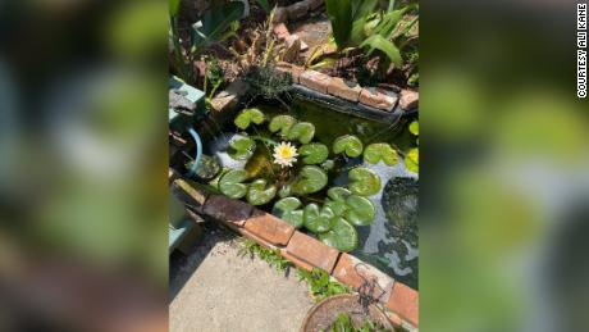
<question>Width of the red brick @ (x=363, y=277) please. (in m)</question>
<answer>0.10 m.</answer>
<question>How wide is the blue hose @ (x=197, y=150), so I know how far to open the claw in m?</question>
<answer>0.02 m.</answer>
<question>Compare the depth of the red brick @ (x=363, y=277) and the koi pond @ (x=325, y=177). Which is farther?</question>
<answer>The koi pond.</answer>
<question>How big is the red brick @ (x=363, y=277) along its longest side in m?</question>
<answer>0.21 m.</answer>
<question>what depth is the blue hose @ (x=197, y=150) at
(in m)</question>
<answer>2.88 m.</answer>
